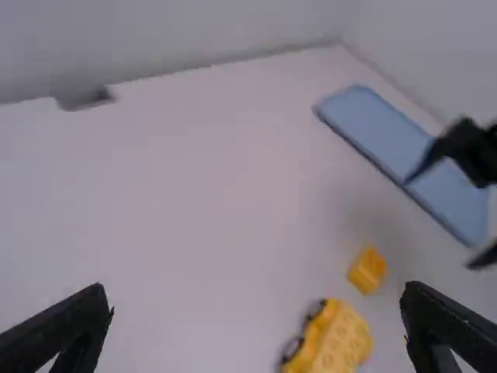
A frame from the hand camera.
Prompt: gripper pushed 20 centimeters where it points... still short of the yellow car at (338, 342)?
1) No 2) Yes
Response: 1) No

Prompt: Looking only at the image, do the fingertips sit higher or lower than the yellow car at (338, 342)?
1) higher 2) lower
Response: 1) higher

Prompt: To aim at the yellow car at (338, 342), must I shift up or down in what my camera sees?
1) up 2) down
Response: 2) down

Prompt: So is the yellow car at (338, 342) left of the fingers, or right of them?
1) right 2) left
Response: 1) right

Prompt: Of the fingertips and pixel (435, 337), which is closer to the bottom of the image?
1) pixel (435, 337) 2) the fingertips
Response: 1) pixel (435, 337)

